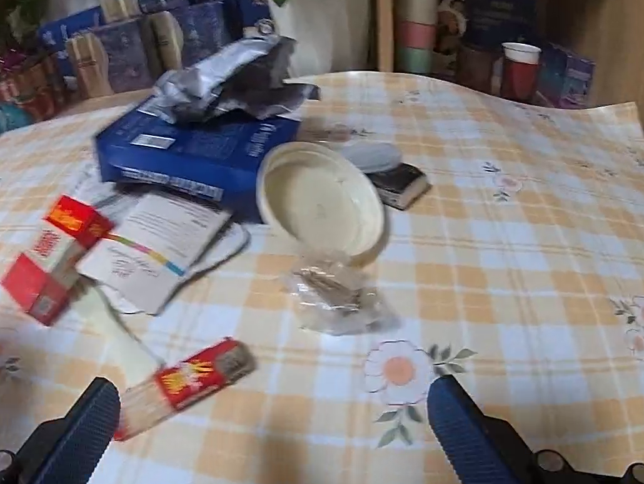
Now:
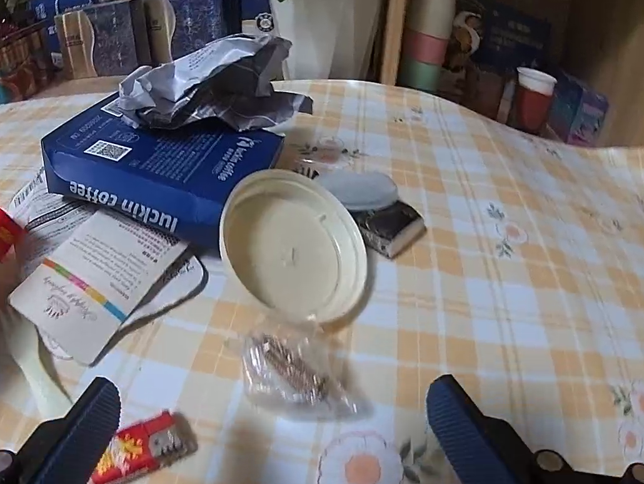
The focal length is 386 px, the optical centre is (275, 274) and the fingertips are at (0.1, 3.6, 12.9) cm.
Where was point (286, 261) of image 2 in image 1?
[315, 214]
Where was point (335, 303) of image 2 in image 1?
[360, 243]
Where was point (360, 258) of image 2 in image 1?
[377, 209]
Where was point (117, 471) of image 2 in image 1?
[190, 389]
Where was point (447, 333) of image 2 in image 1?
[457, 263]
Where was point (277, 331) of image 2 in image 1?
[315, 266]
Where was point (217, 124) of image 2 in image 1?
[240, 115]
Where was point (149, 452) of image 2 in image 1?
[217, 371]
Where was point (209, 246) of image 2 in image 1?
[248, 213]
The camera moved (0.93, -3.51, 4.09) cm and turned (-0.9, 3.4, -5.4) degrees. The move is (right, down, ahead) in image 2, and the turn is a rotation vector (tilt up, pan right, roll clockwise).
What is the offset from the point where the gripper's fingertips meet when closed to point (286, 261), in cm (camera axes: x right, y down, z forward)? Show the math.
Same point in image 1: (315, 214)
Lens distortion: small
Corrected for the turn = (315, 214) rotated by (0.9, -3.4, 5.4) degrees = (298, 211)
Parallax in y = 211 - 261 = -50 px
Pixels from centre = 211 - 274 = -63 px
Depth = (focal length × move down - pixels from centre × move ahead) / parallax = (386 × (-3.51) - (-63) × 4.09) / (-50) = (-1354.86 - (-257.67)) / (-50) = -1097.19 / (-50) = 21.9 cm
Right of the camera = (x - centre x) × depth / focal length = (286 - 275) × 21.9 / 386 = 0.6 cm
Down from the camera = (y - centre y) × depth / focal length = (261 - 274) × 21.9 / 386 = -0.7 cm
Offset = (right, down, depth) - fingertips = (0.6, -0.7, 21.9) - (0.1, 3.6, 12.9) = (0.5, -4.3, 9.0) cm
Between the fingers? no
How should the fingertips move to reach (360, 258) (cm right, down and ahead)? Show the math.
Same point in image 1: (377, 209)
Lens distortion: small
Corrected for the turn = (377, 209) rotated by (0.9, -3.4, 5.4) degrees = (359, 212)
Parallax in y = 212 - 258 = -46 px
Pixels from centre = 212 - 274 = -62 px
Depth = (focal length × move down - pixels from centre × move ahead) / parallax = (386 × (-3.51) - (-62) × 4.09) / (-46) = (-1354.86 - (-253.58)) / (-46) = -1101.28 / (-46) = 23.9 cm
Right of the camera = (x - centre x) × depth / focal length = (360 - 275) × 23.9 / 386 = 5.3 cm
Down from the camera = (y - centre y) × depth / focal length = (258 - 274) × 23.9 / 386 = -1.0 cm
Offset = (right, down, depth) - fingertips = (5.3, -1.0, 23.9) - (0.1, 3.6, 12.9) = (5.2, -4.6, 11.0) cm
Between the fingers? no
